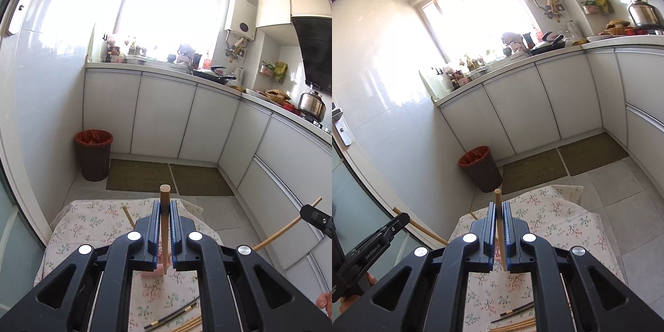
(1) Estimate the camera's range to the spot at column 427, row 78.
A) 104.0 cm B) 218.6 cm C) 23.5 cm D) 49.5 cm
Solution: A
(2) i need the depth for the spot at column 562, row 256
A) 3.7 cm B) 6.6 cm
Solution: B
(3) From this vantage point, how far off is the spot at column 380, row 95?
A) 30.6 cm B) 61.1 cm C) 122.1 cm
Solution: B
